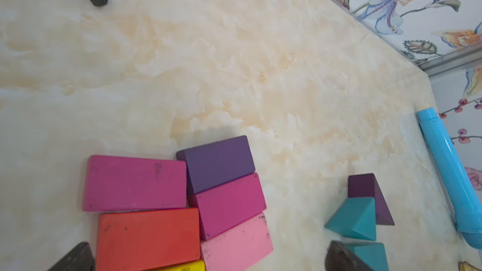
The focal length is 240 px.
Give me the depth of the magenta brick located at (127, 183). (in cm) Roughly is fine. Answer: Close to 14 centimetres.
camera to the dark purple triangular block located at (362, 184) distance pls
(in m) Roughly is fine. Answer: 0.27 metres, roughly.
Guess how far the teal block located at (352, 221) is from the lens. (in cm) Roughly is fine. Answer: Roughly 23 centimetres from the viewpoint.
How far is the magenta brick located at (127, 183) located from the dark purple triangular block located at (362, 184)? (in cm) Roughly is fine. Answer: About 26 centimetres.
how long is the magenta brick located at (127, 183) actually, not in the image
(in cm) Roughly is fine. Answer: close to 6 centimetres
